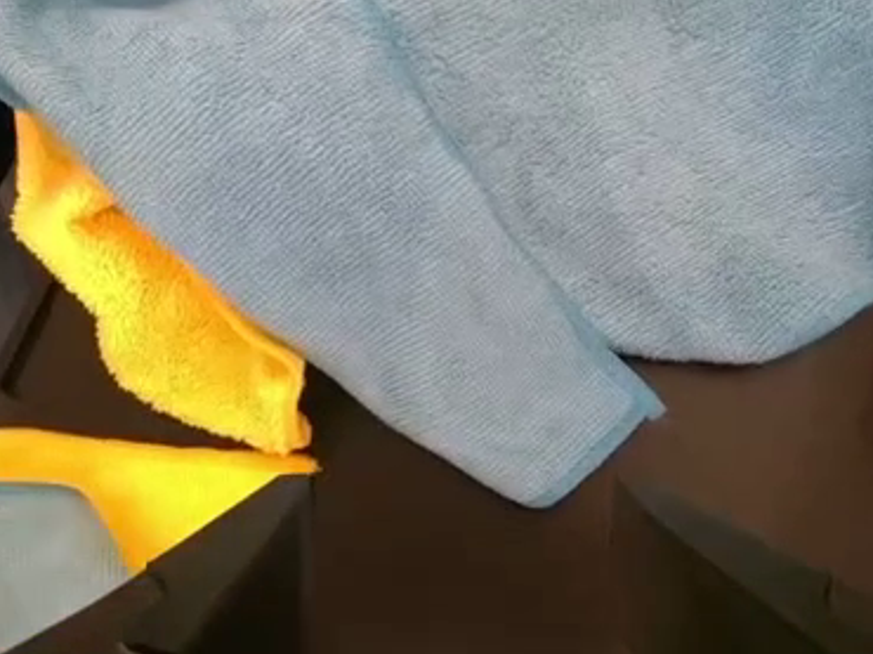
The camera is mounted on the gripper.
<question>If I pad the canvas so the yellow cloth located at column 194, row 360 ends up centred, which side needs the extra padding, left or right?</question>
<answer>Left.</answer>
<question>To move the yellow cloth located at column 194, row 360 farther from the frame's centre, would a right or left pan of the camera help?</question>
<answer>Right.</answer>
